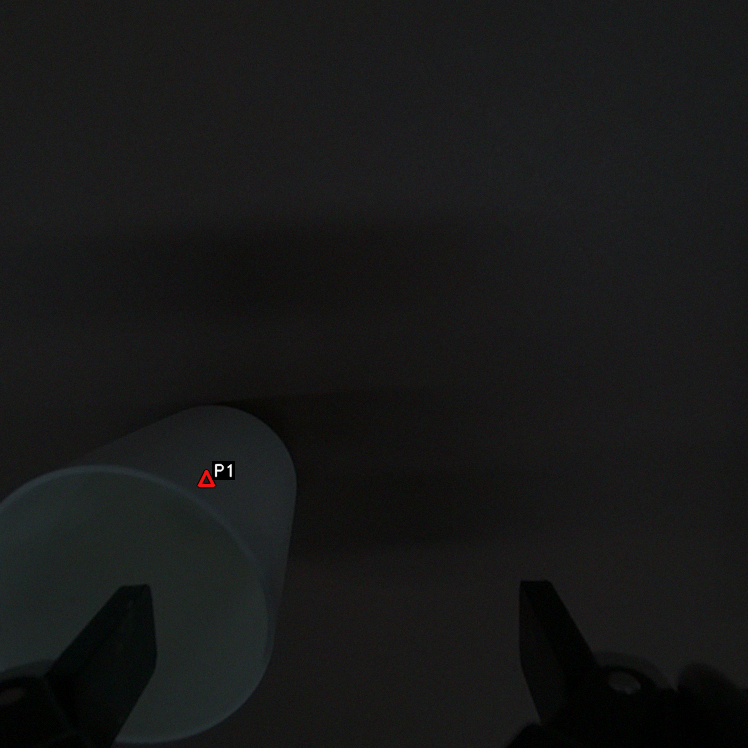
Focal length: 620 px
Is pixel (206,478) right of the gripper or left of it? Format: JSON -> {"answer": "left"}
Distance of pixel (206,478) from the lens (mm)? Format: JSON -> {"answer_mm": 154}
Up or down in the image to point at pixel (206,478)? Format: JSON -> {"answer": "up"}
